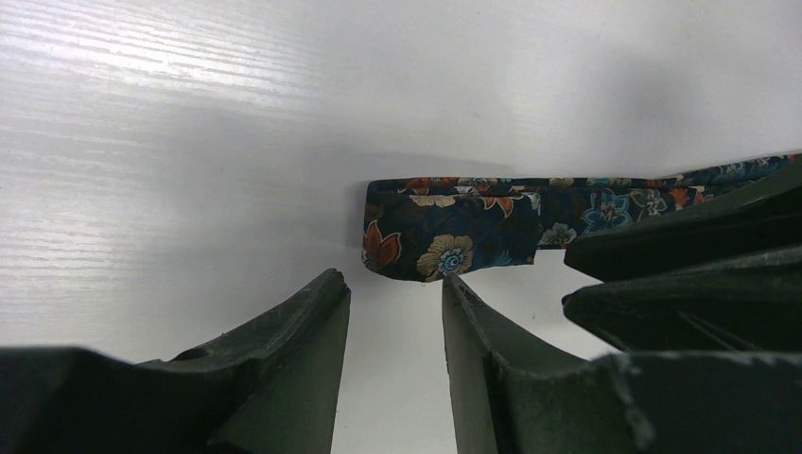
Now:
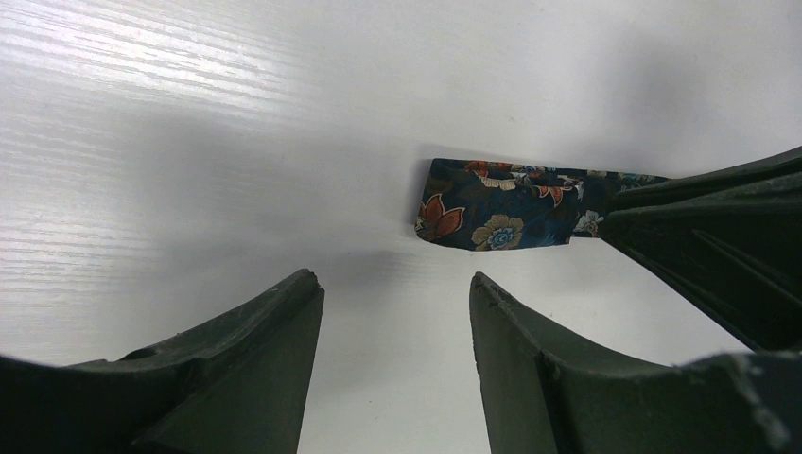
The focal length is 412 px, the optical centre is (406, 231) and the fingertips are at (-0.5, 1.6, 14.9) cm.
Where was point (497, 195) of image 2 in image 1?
[435, 213]
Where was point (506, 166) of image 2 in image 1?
[451, 181]
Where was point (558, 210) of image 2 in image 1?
[510, 221]
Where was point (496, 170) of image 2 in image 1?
[441, 186]
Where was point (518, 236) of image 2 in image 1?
[469, 256]
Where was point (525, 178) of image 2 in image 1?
[472, 192]
